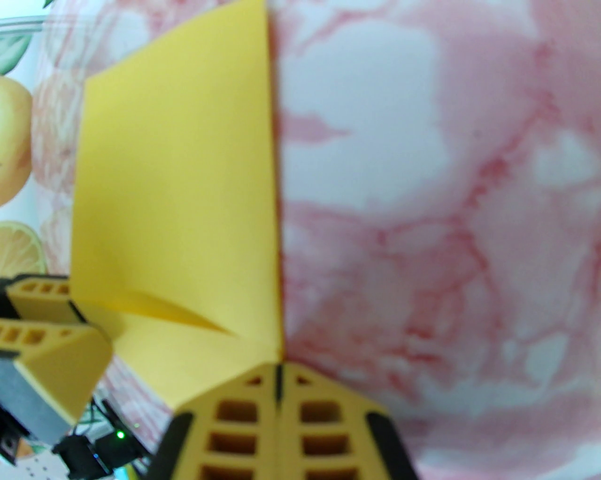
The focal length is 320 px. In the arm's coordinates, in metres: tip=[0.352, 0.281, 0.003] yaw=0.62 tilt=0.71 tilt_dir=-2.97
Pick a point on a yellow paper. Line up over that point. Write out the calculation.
Yellow paper: at (176, 221)
Spot straight below the gripper: (296, 379)
Offset right in the image ~ -0.042 m
Offset up in the image ~ 0.050 m
Image right, in the arm's axes = (cos(yaw), sin(yaw)) = (cos(0.62), sin(0.62)) = (0.814, 0.581)
Image up, in the arm's axes = (-sin(yaw), cos(yaw)) = (-0.581, 0.814)
Move = offset right * image right + offset up * image up = -0.042 * (0.814, 0.581) + 0.050 * (-0.581, 0.814) = (-0.063, 0.016) m
New position = tip + move = (0.352, 0.281) + (-0.063, 0.016) = (0.289, 0.297) m
Length of the move = sqrt((-0.063)**2 + 0.016**2) = 0.065 m
Lined up to begin with (within 0.02 m)? 0.065 >= 0.02, so no
